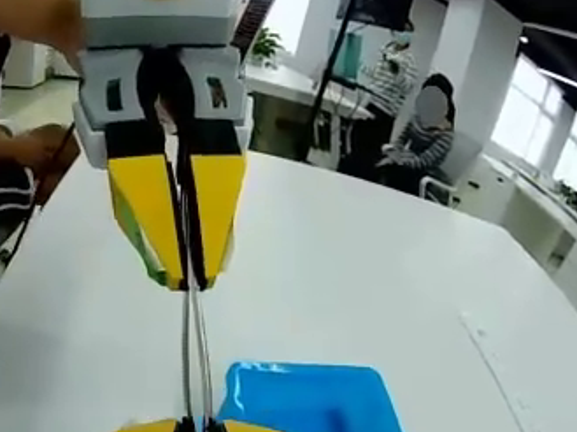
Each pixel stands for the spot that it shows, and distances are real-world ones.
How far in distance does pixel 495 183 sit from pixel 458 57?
167.6 cm

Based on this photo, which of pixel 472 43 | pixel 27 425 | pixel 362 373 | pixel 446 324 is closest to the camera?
pixel 27 425

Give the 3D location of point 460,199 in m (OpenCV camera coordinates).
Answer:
(1.783, -0.205, 3.530)

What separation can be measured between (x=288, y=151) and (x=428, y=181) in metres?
1.262

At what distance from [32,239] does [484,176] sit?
144.50 inches

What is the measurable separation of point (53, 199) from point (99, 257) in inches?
5.19

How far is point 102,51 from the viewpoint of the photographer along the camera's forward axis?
0.156 meters

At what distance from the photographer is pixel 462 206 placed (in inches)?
136.65

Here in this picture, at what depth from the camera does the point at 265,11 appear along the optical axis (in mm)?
761

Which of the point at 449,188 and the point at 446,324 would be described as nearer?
the point at 446,324

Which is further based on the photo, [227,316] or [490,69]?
[490,69]

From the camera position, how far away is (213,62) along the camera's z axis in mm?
172

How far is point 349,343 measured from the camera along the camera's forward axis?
1.187ft

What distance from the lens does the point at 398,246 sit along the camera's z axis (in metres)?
0.621

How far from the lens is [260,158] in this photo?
2.512 ft

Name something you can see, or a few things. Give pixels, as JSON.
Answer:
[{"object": "tweezers", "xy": [195, 334]}]

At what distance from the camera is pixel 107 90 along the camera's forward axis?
0.143 meters

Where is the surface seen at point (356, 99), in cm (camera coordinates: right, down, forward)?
(47.7, -77.0, 236.1)
